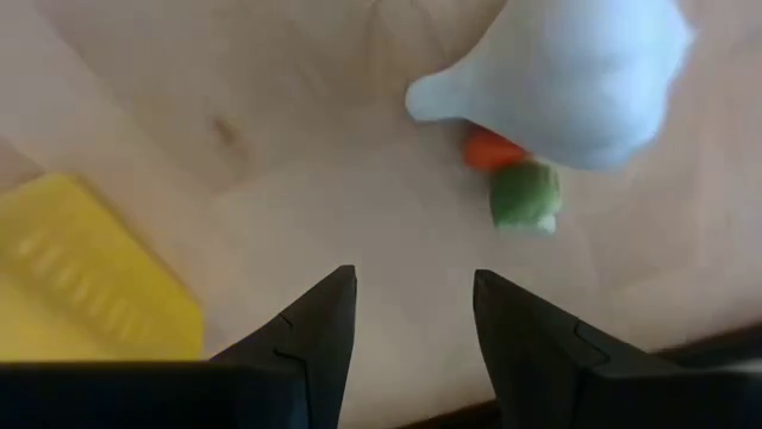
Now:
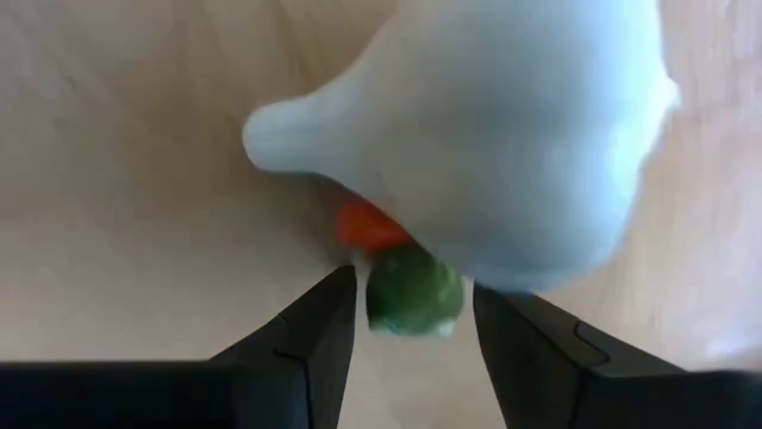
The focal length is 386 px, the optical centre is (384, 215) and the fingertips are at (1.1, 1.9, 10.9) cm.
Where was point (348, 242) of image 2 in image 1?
[475, 164]
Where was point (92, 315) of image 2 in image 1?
[304, 234]
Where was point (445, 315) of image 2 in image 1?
[548, 212]
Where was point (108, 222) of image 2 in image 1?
[318, 168]
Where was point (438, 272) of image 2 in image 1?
[542, 178]
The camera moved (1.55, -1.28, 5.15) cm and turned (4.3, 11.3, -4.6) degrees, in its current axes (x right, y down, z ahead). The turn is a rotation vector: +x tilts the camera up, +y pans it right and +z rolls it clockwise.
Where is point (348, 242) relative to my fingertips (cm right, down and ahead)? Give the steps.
Match in image 1: (475, 164)
Lens distortion: small
Corrected for the turn = (475, 164) rotated by (-4.3, -11.3, 4.6) degrees = (399, 198)
Shift in x = 399 − 348 = 51 px
Pixels from centre = 399 − 384 = 15 px
Depth = (focal length × move right − pixels from centre × move ahead) ÷ shift = (386 × 1.55 − 15 × 5.15) ÷ 51 = (598.3 − 77.25) ÷ 51 = 521.05 ÷ 51 = 10.2 cm
Right of the camera = (x − centre x) × depth ÷ focal length = (348 − 384) × 10.2 ÷ 386 = -1.0 cm
Down from the camera = (y − centre y) × depth ÷ focal length = (242 − 215) × 10.2 ÷ 386 = 0.7 cm
Offset = (right, down, depth) − fingertips = (-1.0, 0.7, 10.2) − (1.1, 1.9, 10.9) = (-2.1, -1.2, -0.7) cm
Between the fingers? maybe
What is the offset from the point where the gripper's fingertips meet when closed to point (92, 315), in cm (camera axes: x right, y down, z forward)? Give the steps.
Match in image 1: (304, 234)
Lens distortion: small
Corrected for the turn = (304, 234) rotated by (-4.3, -11.3, 4.6) degrees = (217, 255)
Shift in x = 217 − 92 = 125 px
Pixels from centre = 217 − 384 = -167 px
Depth = (focal length × move right − pixels from centre × move ahead) ÷ shift = (386 × 1.55 − (-167) × 5.15) ÷ 125 = (598.3 − (-860.05)) ÷ 125 = 1458.35 ÷ 125 = 11.7 cm
Right of the camera ≈ -9.0 cm
Down from the camera ≈ 3.0 cm
Offset = (right, down, depth) − fingertips = (-9.0, 3.0, 11.7) − (1.1, 1.9, 10.9) = (-10.1, 1.1, 0.8) cm
Between the fingers? no
